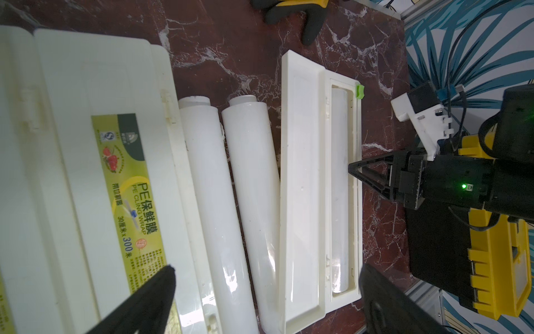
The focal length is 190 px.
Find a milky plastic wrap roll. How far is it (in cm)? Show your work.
Position in the image: (245, 117)
Endpoints: (242, 96), (277, 302)
Apparent size = √((277 - 242)² + (302 - 96)²) = 209 px
Actual size ≈ 27.0 cm
Distance from the camera = focal length · actual size / apparent size = 190 · 27.0 / 209 = 24.5 cm
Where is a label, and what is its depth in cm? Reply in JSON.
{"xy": [117, 136], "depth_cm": 15.6}
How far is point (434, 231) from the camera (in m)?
0.45
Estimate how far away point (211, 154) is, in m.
0.23
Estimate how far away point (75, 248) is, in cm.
14.3
